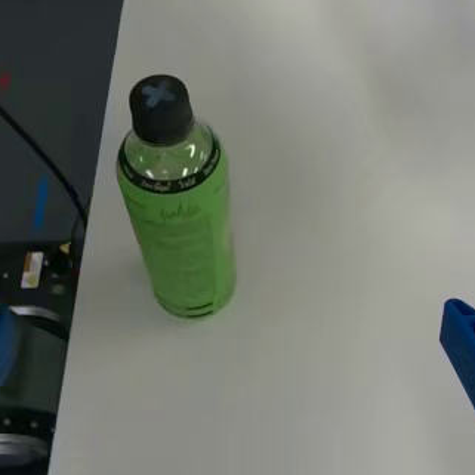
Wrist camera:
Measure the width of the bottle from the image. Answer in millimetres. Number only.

60

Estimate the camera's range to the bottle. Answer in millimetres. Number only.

313

